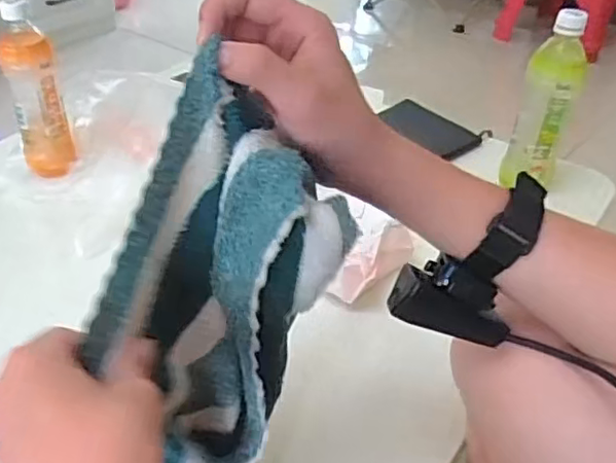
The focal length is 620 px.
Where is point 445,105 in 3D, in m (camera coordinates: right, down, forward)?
(0.575, -0.526, 2.680)

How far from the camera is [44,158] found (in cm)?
76.2

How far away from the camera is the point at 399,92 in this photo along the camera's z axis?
2.678 metres

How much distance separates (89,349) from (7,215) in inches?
19.50

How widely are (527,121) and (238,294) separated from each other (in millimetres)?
532

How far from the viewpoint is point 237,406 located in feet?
1.281

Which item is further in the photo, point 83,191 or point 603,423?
point 83,191

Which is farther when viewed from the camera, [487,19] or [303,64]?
[487,19]

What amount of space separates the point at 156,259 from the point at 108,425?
0.109 meters

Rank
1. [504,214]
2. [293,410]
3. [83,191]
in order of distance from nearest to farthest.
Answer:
1. [504,214]
2. [293,410]
3. [83,191]

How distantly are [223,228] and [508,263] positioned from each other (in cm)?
16.5

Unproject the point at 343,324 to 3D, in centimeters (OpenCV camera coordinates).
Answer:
(3.4, 8.8, 59.0)

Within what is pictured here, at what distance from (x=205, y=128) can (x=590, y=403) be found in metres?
0.272

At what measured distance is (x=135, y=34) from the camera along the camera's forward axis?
2319 mm

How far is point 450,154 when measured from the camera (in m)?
0.896

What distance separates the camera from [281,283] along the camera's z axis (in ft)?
1.028

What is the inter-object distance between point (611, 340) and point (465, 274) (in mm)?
91

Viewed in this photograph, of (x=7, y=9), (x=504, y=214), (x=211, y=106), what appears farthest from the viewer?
(x=7, y=9)

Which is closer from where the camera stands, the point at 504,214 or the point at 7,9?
the point at 504,214

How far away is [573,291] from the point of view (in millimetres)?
364

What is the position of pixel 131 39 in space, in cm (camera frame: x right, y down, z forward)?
(-65.3, -70.5, 229.9)

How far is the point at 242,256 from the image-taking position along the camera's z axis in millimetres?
319

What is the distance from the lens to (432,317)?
0.375 meters
